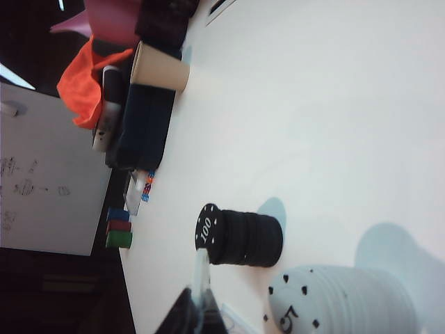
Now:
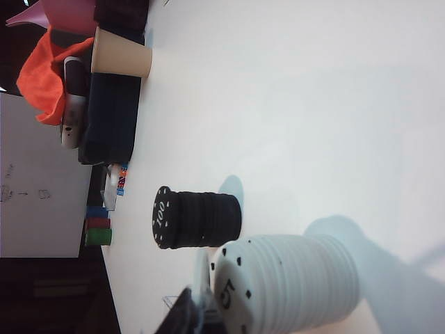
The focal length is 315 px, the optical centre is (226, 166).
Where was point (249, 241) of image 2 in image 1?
[311, 271]
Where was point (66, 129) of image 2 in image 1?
[99, 133]
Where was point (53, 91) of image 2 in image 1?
[91, 97]
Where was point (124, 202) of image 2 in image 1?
[147, 208]
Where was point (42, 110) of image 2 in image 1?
[79, 114]
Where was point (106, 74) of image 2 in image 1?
[143, 85]
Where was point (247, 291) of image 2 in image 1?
[315, 320]
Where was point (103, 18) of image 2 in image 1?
[145, 31]
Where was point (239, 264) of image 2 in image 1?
[305, 293]
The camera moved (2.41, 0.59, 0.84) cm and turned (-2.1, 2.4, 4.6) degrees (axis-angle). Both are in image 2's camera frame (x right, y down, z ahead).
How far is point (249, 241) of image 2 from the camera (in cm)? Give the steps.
In image 1: (311, 271)
Lens distortion: small
With the camera's turn undone = (311, 271) rotated by (2.1, -2.4, -4.6) degrees = (304, 251)
Parallax in x = 304 − 249 = 55 px
Pixels from centre = 304 − 226 = 78 px
Depth = (focal length × move right − pixels from centre × move ahead) / parallax = (315 × 2.41 − 78 × 0.84) / 55 = (759.15 − 65.52) / 55 = 693.63 / 55 = 12.6 cm
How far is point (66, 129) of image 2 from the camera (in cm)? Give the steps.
In image 1: (99, 133)
Lens distortion: small
With the camera's turn undone = (99, 133) rotated by (2.1, -2.4, -4.6) degrees = (80, 132)
Parallax in x = 80 − 66 = 14 px
Pixels from centre = 80 − 226 = -146 px
Depth = (focal length × move right − pixels from centre × move ahead) / parallax = (315 × 2.41 − (-146) × 0.84) / 14 = (759.15 − (-122.64)) / 14 = 881.79 / 14 = 63.0 cm
